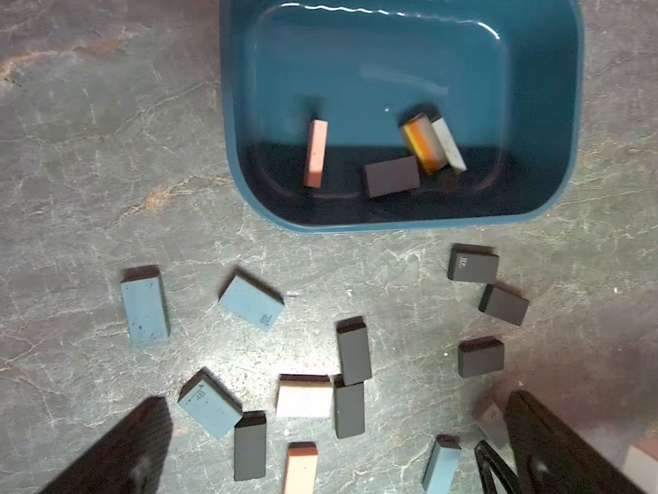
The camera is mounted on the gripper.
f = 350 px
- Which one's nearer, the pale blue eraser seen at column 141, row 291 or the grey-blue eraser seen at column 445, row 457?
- the pale blue eraser
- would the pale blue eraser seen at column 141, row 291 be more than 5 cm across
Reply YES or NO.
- NO
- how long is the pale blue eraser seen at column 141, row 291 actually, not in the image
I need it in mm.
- 43 mm
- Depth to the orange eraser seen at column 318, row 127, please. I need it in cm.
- 24.2 cm
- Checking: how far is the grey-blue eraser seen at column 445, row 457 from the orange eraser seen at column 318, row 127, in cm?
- 30.4 cm
